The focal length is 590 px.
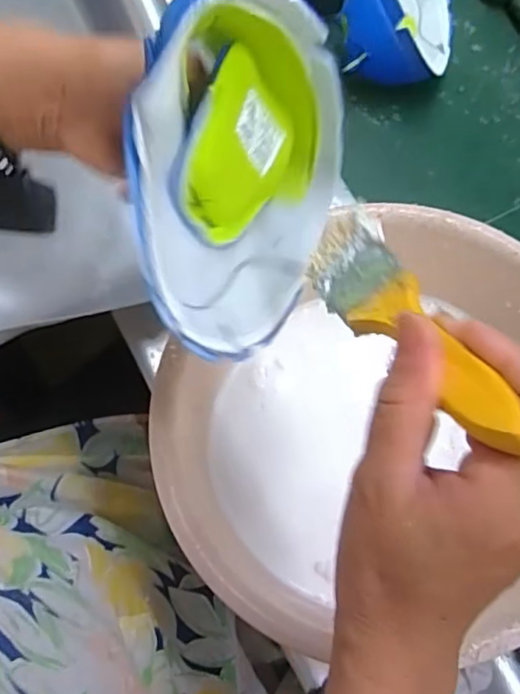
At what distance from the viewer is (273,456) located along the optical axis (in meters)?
0.441

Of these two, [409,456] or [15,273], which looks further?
[15,273]

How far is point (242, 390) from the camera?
0.463 meters

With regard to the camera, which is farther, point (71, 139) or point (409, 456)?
point (71, 139)

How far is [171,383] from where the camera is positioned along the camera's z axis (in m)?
0.390

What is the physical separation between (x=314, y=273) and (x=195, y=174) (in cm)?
7.0

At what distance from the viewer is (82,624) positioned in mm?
305

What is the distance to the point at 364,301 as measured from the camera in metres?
0.249

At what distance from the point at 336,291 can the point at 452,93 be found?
513mm

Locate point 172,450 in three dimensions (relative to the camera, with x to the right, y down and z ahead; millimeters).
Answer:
(-55, 69, 376)

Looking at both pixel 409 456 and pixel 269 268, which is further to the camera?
pixel 269 268

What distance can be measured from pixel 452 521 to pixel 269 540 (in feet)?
0.868

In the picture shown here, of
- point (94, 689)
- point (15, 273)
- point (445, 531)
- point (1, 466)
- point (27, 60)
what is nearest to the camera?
point (445, 531)

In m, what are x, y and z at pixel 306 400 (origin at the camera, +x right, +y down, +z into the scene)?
(0.038, 0.045, 0.458)

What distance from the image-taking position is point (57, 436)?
529 mm

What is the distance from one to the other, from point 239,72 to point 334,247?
9.0 centimetres

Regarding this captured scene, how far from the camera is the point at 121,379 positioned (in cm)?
64.4

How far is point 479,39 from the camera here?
709 mm

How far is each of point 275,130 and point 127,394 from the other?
39.4 cm

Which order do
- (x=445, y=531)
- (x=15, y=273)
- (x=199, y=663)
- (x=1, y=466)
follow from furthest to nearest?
1. (x=15, y=273)
2. (x=1, y=466)
3. (x=199, y=663)
4. (x=445, y=531)

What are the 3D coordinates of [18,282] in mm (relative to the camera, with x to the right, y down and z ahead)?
(-214, -52, 563)

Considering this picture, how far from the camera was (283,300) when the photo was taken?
0.326 meters

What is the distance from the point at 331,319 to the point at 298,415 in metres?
0.083
